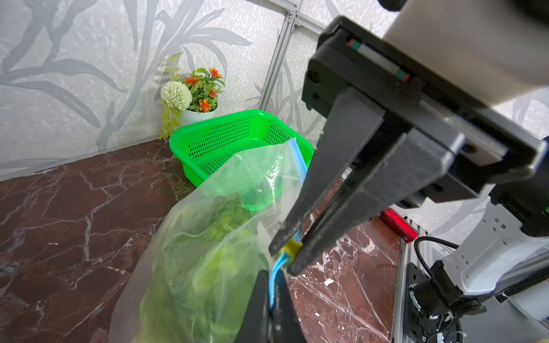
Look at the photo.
Given the point at (235, 93) and the point at (403, 317), return the one farther from the camera. Use a full sentence.
Out of the point at (235, 93) and the point at (403, 317), the one further from the camera is the point at (235, 93).
From the camera, how far is the point at (290, 113)? Use a full sentence.
The distance from the camera to the point at (290, 113) is 85.0 cm.
Verify: the point at (469, 161) has smaller depth from the camera than the point at (369, 290).
Yes.
The point at (66, 77) or the point at (190, 62), which one's closer? Use a full sentence.
In this photo, of the point at (190, 62) and the point at (66, 77), the one closer to the camera is the point at (66, 77).
What distance separates the point at (469, 161) from the point at (369, 290)? Use a full sentence.
The distance of the point at (469, 161) from the point at (369, 290) is about 46.7 cm.
Tell me how far it is between the point at (290, 113) and the point at (235, 93). Reply in plain English.
Straight-line distance, the point at (290, 113) to the point at (235, 93): 24.8 cm.
